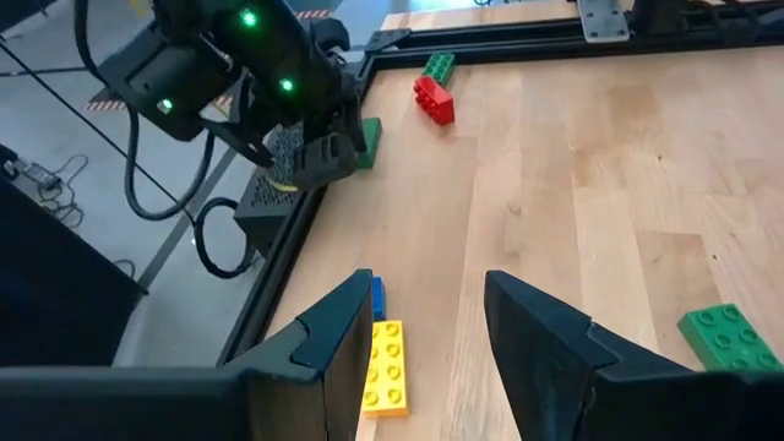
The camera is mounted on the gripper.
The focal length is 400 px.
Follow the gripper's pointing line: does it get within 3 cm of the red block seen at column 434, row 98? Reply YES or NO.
NO
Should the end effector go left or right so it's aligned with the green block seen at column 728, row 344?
right
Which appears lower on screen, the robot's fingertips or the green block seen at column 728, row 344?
The green block seen at column 728, row 344 is lower in the picture.
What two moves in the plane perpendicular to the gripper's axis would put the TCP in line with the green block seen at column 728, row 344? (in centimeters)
The sideways and vertical offset from the gripper's axis to the green block seen at column 728, row 344 is 20 cm right and 10 cm down.
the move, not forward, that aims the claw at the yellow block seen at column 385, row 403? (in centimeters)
2 cm left and 15 cm down to line up with the yellow block seen at column 385, row 403.
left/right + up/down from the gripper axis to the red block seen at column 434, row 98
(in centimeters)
The sideways and vertical offset from the gripper's axis to the red block seen at column 434, row 98 is 3 cm right and 4 cm up.
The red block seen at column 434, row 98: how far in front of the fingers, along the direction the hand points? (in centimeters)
Close to 38 cm.
